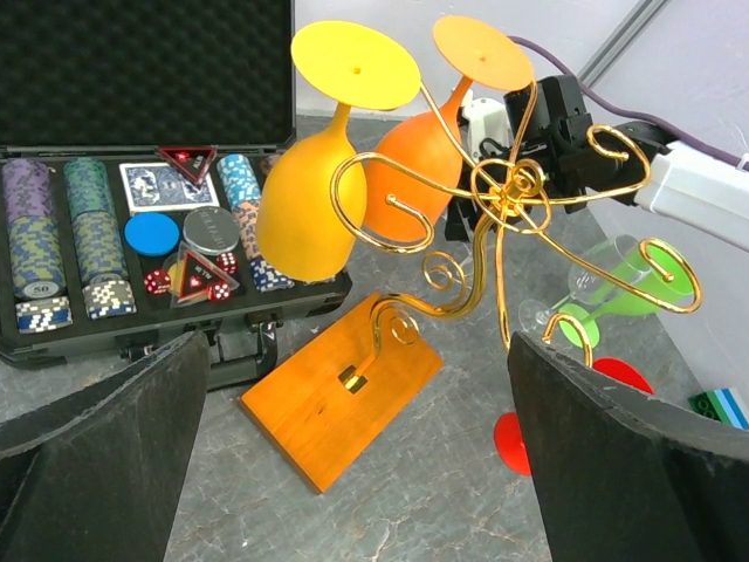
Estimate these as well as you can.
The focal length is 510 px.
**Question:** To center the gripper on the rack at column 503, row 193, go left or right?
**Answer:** Relative to my fingers, the rack at column 503, row 193 is on my right.

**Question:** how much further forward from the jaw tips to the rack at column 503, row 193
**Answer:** The along-axis distance from the fingertips to the rack at column 503, row 193 works out to 15.4 centimeters.

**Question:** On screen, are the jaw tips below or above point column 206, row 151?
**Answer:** The jaw tips appear below point column 206, row 151 in the picture.

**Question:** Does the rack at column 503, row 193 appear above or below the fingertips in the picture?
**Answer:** In the picture, the rack at column 503, row 193 is above the fingertips.

